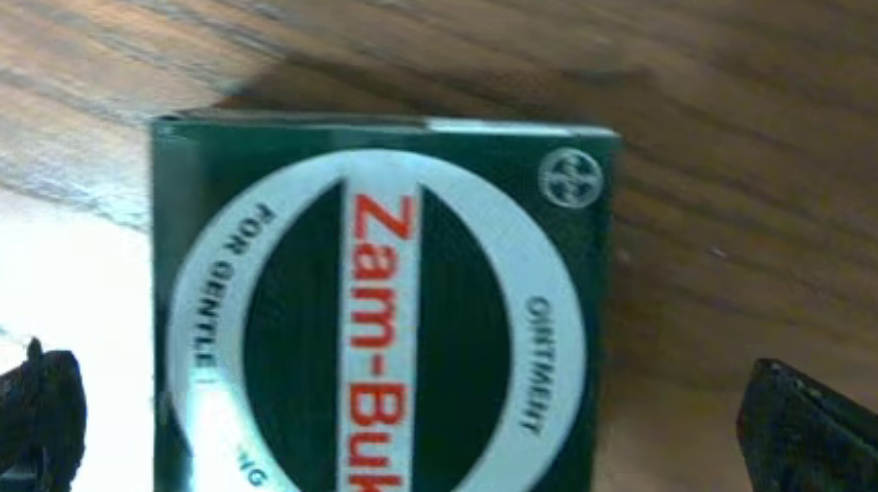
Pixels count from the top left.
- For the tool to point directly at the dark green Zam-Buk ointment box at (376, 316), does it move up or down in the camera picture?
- up
